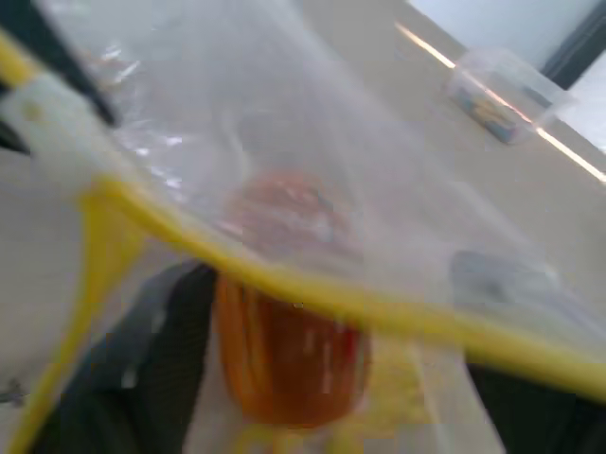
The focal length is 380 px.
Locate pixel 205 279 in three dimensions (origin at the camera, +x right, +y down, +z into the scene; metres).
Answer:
(-0.021, 0.012, 0.085)

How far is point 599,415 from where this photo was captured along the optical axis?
5.7cm

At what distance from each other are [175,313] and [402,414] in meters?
0.102

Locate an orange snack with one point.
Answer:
[290,355]

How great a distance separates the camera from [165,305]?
6.8 centimetres

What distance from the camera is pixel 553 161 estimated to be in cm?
39.8

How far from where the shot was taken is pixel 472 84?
15.38 inches

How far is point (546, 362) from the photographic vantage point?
0.069 meters

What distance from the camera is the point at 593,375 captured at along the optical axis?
6.1 cm

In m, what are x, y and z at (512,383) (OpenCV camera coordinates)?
(0.043, 0.031, 0.074)

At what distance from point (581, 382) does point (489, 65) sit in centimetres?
42.9

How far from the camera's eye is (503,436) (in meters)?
0.076

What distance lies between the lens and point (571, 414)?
0.200ft
